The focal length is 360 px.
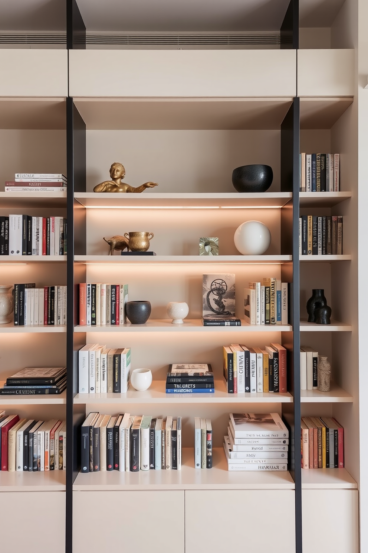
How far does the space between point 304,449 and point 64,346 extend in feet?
4.83

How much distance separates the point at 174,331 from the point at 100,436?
2.24 ft

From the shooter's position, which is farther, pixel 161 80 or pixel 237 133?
pixel 237 133

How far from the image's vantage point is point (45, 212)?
84.8 inches

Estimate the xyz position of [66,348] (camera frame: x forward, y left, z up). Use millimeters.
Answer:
(1966, 644, -394)

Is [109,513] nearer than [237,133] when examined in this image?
Yes

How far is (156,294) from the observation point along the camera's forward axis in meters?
2.16

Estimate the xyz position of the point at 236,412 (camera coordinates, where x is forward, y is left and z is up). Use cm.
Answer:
(214, -32, -81)

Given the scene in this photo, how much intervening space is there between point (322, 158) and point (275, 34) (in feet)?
2.89

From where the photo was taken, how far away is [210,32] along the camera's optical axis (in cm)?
216

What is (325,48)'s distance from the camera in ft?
7.01

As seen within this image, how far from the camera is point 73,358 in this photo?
71.9 inches

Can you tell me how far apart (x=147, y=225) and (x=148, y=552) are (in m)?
1.70

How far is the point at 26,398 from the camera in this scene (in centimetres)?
185

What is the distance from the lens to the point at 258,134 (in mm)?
2158

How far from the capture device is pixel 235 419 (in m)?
2.03

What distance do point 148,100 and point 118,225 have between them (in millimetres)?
709

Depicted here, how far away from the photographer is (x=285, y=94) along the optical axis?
177 centimetres

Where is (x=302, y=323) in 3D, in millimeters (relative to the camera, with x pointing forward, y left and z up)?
(1911, -632, -252)

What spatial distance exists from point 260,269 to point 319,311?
0.43m

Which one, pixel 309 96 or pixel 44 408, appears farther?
pixel 44 408
